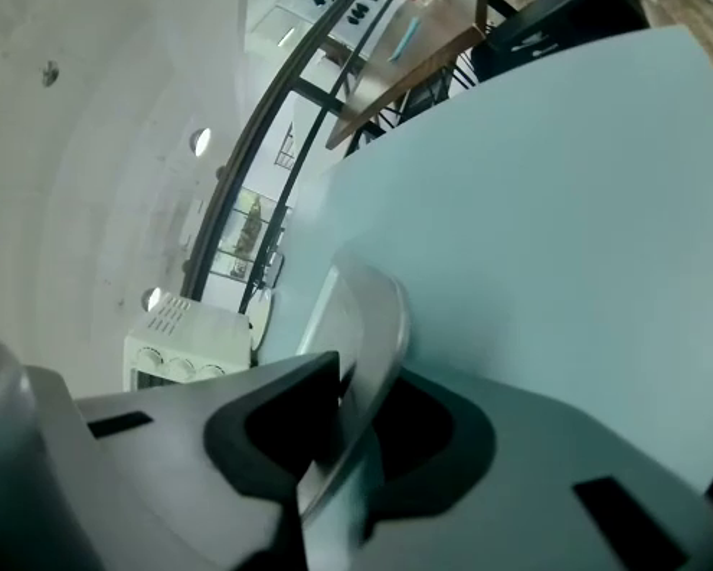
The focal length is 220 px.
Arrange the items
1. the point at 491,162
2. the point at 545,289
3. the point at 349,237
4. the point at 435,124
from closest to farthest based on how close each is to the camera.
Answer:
the point at 545,289
the point at 491,162
the point at 435,124
the point at 349,237

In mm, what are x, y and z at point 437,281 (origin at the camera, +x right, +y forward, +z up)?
(46, 120, 1)

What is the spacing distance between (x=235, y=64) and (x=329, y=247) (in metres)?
4.082

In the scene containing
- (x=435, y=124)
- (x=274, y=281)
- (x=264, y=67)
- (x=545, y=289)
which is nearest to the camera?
(x=545, y=289)

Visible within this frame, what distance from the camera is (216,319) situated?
1.675 ft

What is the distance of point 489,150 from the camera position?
0.340 ft

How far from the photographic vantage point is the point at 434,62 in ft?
0.724

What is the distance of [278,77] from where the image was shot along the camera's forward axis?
55.8 cm

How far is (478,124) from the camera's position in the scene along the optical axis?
0.112m

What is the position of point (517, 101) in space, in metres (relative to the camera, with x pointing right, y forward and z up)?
(0.102, 0.086, 0.110)

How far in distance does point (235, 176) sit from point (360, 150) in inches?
21.80

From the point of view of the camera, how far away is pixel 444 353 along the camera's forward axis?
0.105 m

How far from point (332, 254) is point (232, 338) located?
374mm

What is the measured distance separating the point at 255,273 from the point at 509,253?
0.811 m

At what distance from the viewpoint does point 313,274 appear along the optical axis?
30.2 cm

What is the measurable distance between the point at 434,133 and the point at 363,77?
0.670 m

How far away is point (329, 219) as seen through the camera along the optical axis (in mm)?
311

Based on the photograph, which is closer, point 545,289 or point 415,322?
point 545,289

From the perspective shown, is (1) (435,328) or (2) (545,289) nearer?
(2) (545,289)

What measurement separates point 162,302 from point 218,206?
0.356 meters

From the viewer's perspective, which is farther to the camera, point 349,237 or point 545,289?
point 349,237

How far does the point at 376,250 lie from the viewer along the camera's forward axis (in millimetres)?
181

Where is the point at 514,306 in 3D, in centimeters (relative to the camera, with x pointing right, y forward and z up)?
(6.7, 8.1, -1.1)
